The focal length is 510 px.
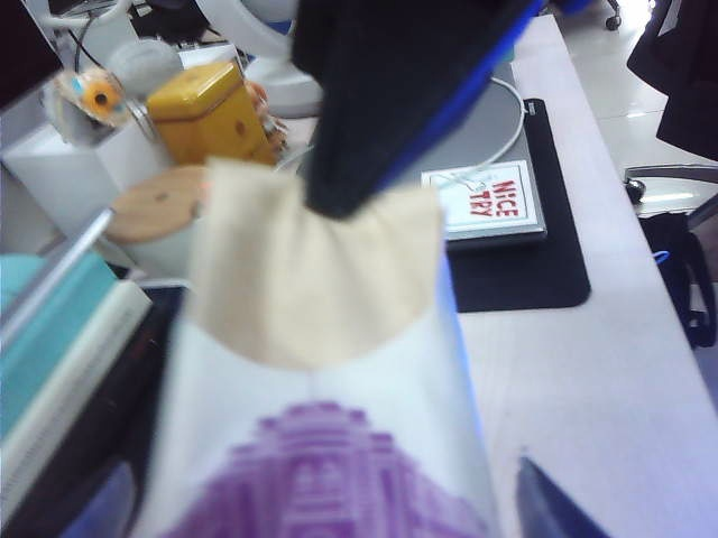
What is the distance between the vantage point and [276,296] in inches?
3.51

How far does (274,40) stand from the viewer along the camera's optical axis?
0.632 meters

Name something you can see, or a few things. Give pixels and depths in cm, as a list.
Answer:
- tissue (314,276): 9.2 cm

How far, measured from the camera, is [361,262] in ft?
0.311

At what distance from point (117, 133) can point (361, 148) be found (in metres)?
0.411

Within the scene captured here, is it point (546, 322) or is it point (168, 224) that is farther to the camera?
point (168, 224)

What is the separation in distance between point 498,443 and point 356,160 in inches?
8.79

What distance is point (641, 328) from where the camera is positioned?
0.313m

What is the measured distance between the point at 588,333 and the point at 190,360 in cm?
29.2

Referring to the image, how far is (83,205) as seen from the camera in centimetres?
48.1

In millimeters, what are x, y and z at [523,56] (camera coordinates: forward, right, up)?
(663, 200, 277)

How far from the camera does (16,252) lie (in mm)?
545

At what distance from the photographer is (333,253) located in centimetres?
9.5

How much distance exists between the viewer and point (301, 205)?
10.1 centimetres

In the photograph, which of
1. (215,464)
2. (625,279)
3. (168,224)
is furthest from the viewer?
(168,224)

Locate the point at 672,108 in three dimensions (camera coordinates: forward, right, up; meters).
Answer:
(1.061, 0.631, 0.337)

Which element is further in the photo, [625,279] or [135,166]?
[135,166]

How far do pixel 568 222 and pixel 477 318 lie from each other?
0.118 meters
